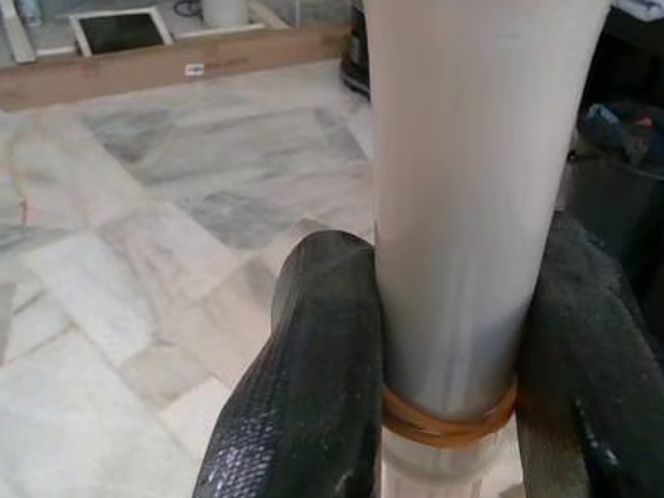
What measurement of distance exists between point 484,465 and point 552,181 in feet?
0.17

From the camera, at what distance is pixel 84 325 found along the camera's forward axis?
1.13 meters

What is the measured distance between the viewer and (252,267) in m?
1.25

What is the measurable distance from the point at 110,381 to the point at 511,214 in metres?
1.06

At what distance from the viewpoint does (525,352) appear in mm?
82

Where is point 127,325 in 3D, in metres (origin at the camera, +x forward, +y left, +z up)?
(1.132, 0.338, -0.128)

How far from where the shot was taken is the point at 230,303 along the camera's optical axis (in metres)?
1.18

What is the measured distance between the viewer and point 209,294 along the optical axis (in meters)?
1.19

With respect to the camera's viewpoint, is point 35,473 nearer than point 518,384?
No

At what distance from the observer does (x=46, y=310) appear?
1160mm

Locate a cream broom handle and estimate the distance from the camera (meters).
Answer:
[449, 167], 0.064 meters

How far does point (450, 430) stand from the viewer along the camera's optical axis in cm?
8.7

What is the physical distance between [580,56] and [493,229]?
0.064 feet

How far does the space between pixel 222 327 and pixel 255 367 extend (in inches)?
42.04

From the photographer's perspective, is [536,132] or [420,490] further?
[420,490]

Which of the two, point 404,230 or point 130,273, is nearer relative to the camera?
point 404,230

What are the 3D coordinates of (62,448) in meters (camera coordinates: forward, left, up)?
(0.961, 0.373, -0.278)

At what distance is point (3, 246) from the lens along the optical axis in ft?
4.22
